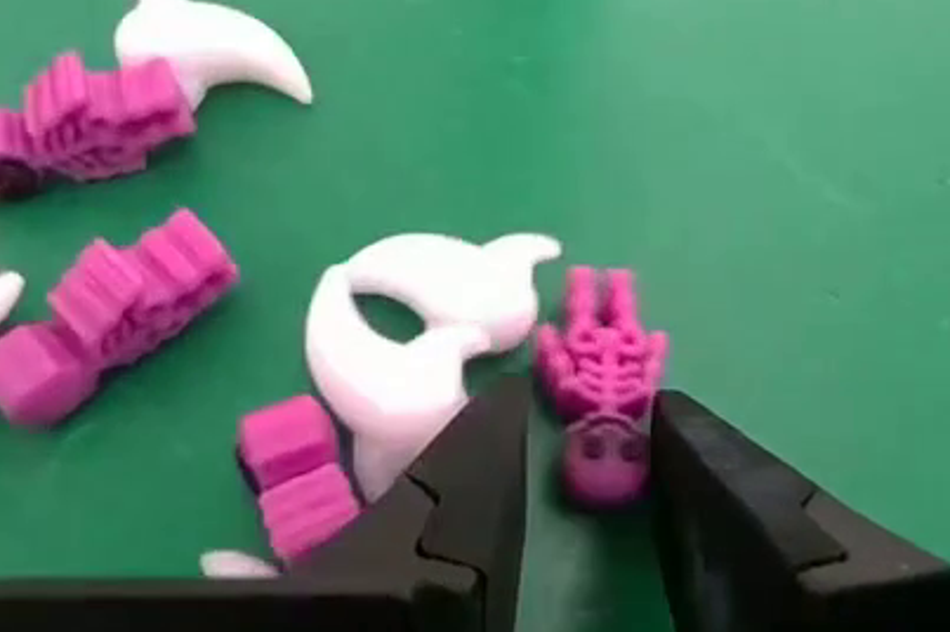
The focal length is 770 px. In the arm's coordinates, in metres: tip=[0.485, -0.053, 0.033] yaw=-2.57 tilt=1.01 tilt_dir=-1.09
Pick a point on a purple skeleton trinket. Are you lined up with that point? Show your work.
Purple skeleton trinket: pixel (599, 409)
Where the gripper would land if lowered straight down: (582, 424)
Gap right in the picture: about 0.000 m
Gap up in the picture: about -0.001 m
Picture right, in the arm's axes = (cos(yaw), sin(yaw)) = (cos(-2.57), sin(-2.57)) = (-0.841, -0.541)
Picture up, in the arm's axes = (-sin(yaw), cos(yaw)) = (0.541, -0.841)
Move = gap right * picture right + gap up * picture up = 0.000 * (-0.841, -0.541) + (-0.001) * (0.541, -0.841) = (-0.001, 0.001) m
Target = tip + move = (0.485, -0.053) + (-0.001, 0.001) = (0.484, -0.052) m
Length of the move = sqrt((-0.001)^2 + 0.001^2) = 0.001 m
Lined up (within 0.02 m)? 0.001 < 0.02, so yes
